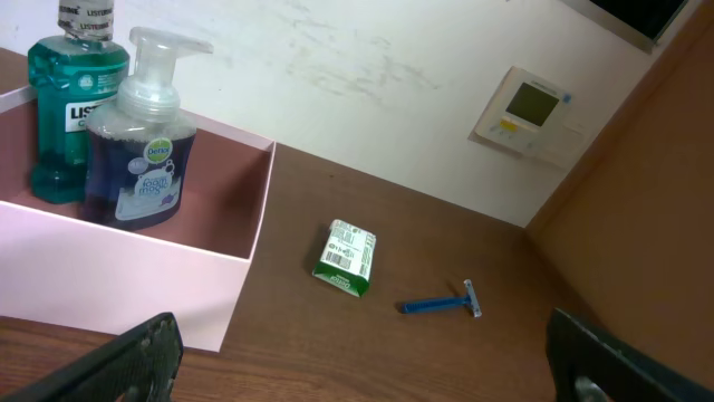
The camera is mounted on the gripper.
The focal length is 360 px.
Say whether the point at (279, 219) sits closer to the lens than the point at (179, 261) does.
No
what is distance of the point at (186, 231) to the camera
0.347 metres
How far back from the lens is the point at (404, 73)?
0.571 metres
